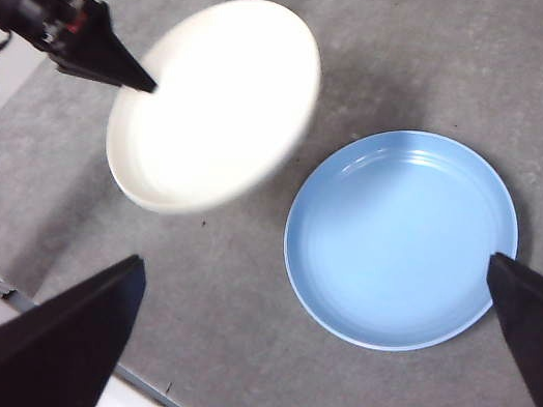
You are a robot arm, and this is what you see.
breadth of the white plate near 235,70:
19.5 centimetres
